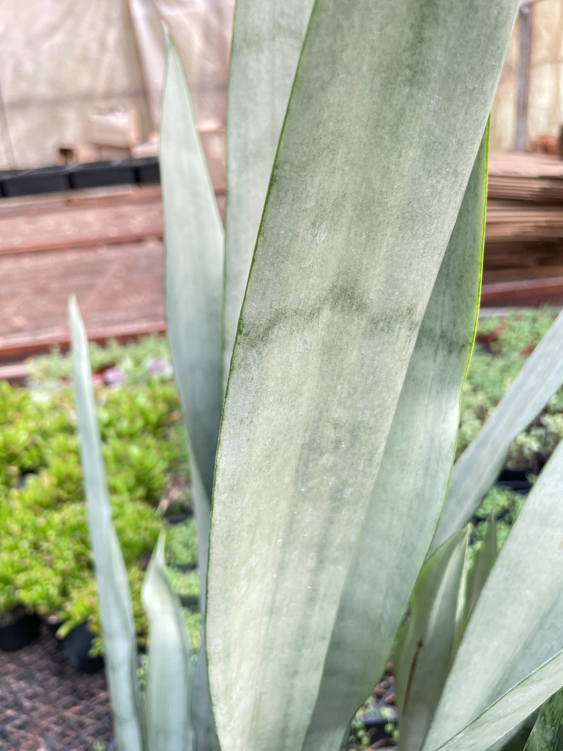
The distance from the camera to the black plastic pot seen at (102, 174) is 1.39 m.
From where the picture was taken, the upright sword-shaped leaf seen at (191, 285) is about 0.43 m away.
The spot at pixel (14, 477) has a depth from the camera of 0.77 m.
The depth of the spot at pixel (418, 166) is 0.37 m.
